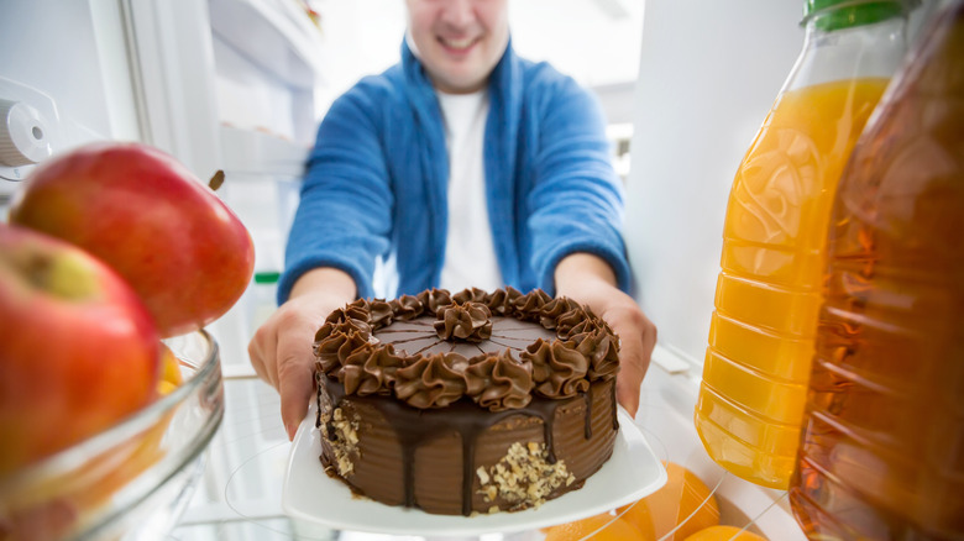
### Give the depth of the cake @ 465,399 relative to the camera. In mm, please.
Roughly 329 mm from the viewpoint.

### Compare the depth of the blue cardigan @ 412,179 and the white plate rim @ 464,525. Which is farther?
It would be the blue cardigan.

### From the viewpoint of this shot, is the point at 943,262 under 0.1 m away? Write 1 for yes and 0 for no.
0

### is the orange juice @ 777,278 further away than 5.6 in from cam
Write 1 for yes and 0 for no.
1

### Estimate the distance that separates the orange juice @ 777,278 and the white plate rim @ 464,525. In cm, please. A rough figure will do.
Roughly 22 cm in a straight line.

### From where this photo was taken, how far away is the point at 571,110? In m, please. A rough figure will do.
0.76 m or so.

